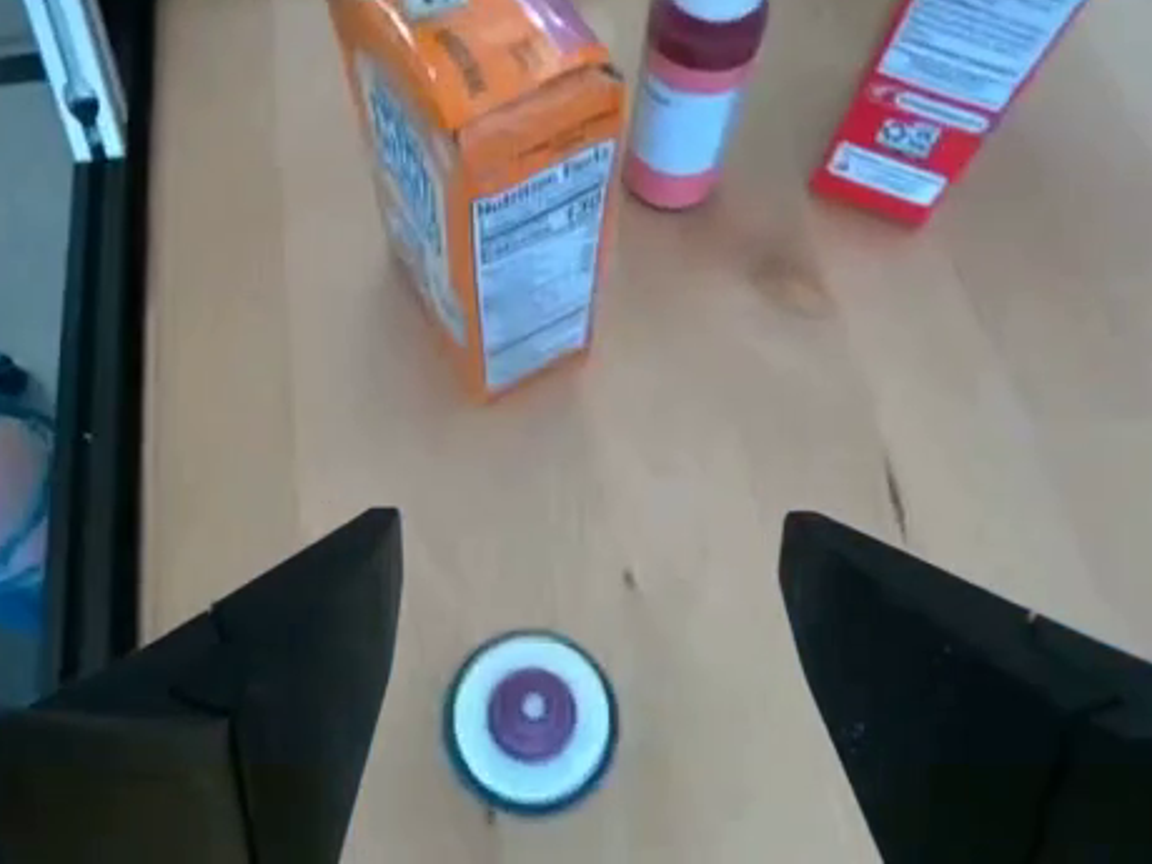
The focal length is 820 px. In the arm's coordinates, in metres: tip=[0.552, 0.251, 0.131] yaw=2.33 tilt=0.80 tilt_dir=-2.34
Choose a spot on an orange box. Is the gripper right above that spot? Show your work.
Orange box: pixel (477, 149)
Going straight down, the gripper lands at: (584, 678)
Offset right in the image ≈ -0.021 m
Offset up in the image ≈ 0.085 m
Image right, in the arm's axes = (cos(yaw), sin(yaw)) = (cos(2.33), sin(2.33)) = (-0.688, 0.725)
Image up, in the arm's axes = (-sin(yaw), cos(yaw)) = (-0.725, -0.688)
Move = offset right × image right + offset up × image up = -0.021 × (-0.688, 0.725) + 0.085 × (-0.725, -0.688) = (-0.047, -0.074) m
Goal = tip + move = (0.552, 0.251) + (-0.047, -0.074) = (0.505, 0.177) m
Distance to move = √((-0.047)² + (-0.074)²) = 0.088 m
Lined up (within 0.02 m)? 0.088 ≥ 0.02, so no
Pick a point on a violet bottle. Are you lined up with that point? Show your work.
Violet bottle: pixel (529, 717)
Going straight down, the gripper lands at: (584, 678)
Offset right in the image ≈ -0.012 m
Offset up in the image ≈ -0.019 m
Image right, in the arm's axes = (cos(yaw), sin(yaw)) = (cos(2.33), sin(2.33)) = (-0.688, 0.725)
Image up, in the arm's axes = (-sin(yaw), cos(yaw)) = (-0.725, -0.688)
Move = offset right × image right + offset up × image up = -0.012 × (-0.688, 0.725) + (-0.019) × (-0.725, -0.688) = (0.022, 0.004) m
Goal = tip + move = (0.552, 0.251) + (0.022, 0.004) = (0.574, 0.255) m
Distance to move = √(0.022² + 0.004²) = 0.022 m
Lined up (within 0.02 m)? 0.022 ≥ 0.02, so no
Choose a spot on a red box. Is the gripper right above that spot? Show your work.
Red box: pixel (950, 86)
Going straight down, the gripper lands at: (584, 678)
Offset right in the image ≈ 0.111 m
Offset up in the image ≈ 0.156 m
Image right, in the arm's axes = (cos(yaw), sin(yaw)) = (cos(2.33), sin(2.33)) = (-0.688, 0.725)
Image up, in the arm's axes = (-sin(yaw), cos(yaw)) = (-0.725, -0.688)
Move = offset right × image right + offset up × image up = 0.111 × (-0.688, 0.725) + 0.156 × (-0.725, -0.688) = (-0.189, -0.027) m
Goal = tip + move = (0.552, 0.251) + (-0.189, -0.027) = (0.363, 0.224) m
Distance to move = √((-0.189)² + (-0.027)²) = 0.191 m
Lined up (within 0.02 m)? 0.191 ≥ 0.02, so no
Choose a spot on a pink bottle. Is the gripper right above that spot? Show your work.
Pink bottle: pixel (692, 86)
Going straight down, the gripper lands at: (584, 678)
Offset right in the image ≈ 0.036 m
Offset up in the image ≈ 0.162 m
Image right, in the arm's axes = (cos(yaw), sin(yaw)) = (cos(2.33), sin(2.33)) = (-0.688, 0.725)
Image up, in the arm's axes = (-sin(yaw), cos(yaw)) = (-0.725, -0.688)
Move = offset right × image right + offset up × image up = 0.036 × (-0.688, 0.725) + 0.162 × (-0.725, -0.688) = (-0.142, -0.085) m
Goal = tip + move = (0.552, 0.251) + (-0.142, -0.085) = (0.410, 0.166) m
Distance to move = √((-0.142)² + (-0.085)²) = 0.165 m
Lined up (within 0.02 m)? 0.165 ≥ 0.02, so no
